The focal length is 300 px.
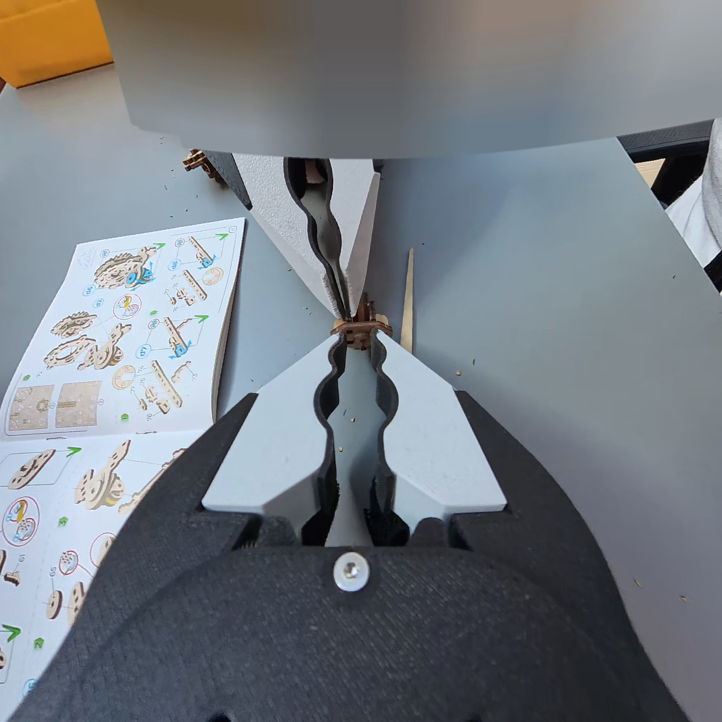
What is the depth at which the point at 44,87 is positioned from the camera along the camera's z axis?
0.36 metres

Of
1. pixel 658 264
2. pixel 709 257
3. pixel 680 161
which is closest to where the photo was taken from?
pixel 658 264

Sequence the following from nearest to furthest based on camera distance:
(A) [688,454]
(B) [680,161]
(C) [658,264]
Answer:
(A) [688,454] → (C) [658,264] → (B) [680,161]

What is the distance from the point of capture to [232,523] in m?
0.06

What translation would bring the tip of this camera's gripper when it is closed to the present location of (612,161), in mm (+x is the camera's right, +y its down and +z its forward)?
(159, -112, 38)

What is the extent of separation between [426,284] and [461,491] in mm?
137

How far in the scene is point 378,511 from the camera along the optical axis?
0.14m

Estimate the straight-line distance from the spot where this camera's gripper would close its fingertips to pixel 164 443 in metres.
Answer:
0.12

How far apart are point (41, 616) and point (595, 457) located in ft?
0.85

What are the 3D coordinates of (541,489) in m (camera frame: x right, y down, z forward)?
(0.040, 0.028, 0.067)

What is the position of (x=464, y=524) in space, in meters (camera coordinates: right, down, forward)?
(0.021, 0.033, 0.060)

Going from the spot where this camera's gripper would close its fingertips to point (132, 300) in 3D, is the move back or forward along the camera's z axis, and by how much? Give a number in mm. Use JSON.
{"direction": "forward", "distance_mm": 57}

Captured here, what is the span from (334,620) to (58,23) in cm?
56.5

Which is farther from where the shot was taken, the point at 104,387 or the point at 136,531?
the point at 104,387

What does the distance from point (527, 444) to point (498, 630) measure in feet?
0.37

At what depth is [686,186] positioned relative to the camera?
401 mm

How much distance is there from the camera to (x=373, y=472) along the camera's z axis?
5.77 inches

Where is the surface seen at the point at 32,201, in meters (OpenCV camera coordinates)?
(-0.298, -0.144, 0.275)

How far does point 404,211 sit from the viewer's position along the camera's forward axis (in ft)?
0.67

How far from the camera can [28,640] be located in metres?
0.14

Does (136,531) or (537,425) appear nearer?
(136,531)

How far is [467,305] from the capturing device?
171 millimetres

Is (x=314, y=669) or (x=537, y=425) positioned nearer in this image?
(x=314, y=669)

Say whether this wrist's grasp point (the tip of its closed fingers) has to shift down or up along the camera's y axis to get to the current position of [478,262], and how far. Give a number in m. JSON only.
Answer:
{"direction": "up", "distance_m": 0.044}

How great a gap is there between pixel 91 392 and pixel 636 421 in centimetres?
28.9

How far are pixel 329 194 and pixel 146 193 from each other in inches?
8.40

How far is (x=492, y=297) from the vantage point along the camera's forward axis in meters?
0.17
